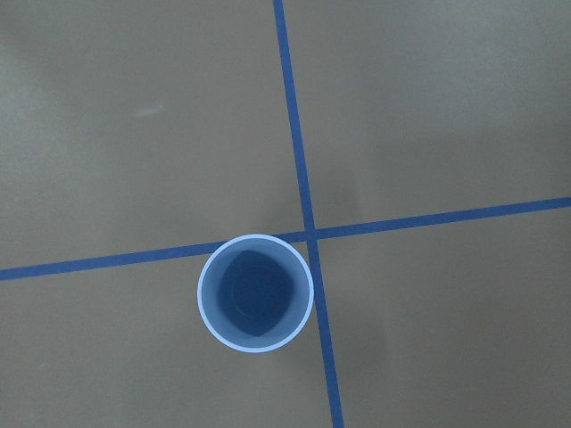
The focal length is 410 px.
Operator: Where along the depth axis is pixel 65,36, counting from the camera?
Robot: 42.2 cm
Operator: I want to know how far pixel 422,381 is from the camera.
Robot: 38.0 cm
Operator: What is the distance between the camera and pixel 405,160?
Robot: 41.6 cm
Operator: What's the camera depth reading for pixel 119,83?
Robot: 41.6 cm
